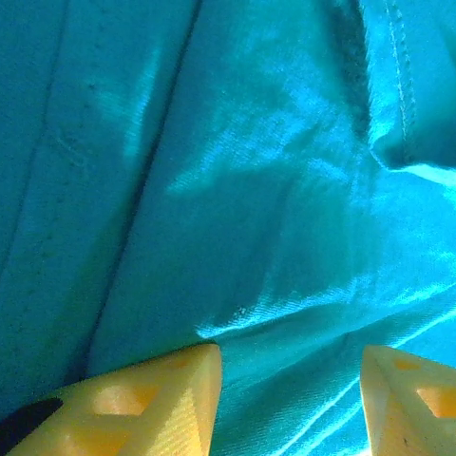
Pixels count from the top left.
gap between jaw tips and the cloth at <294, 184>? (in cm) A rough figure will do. About 4 cm from the cloth at <294, 184>.
